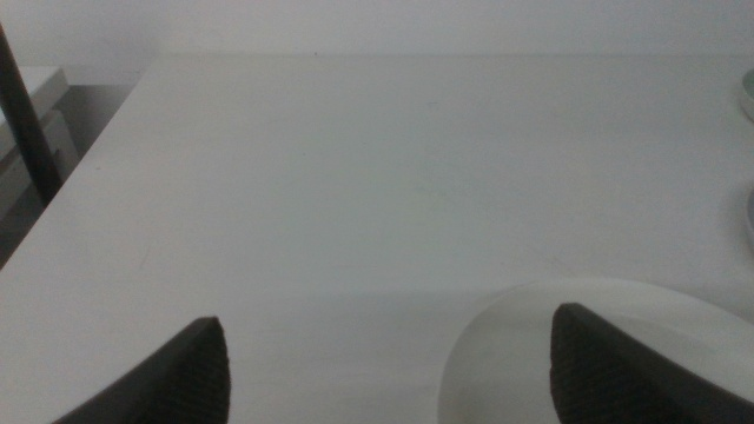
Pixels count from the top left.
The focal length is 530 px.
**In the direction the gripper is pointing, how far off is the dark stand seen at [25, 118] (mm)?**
about 275 mm

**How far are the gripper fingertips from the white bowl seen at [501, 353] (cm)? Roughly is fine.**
about 18 cm

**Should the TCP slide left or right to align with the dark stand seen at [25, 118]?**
left

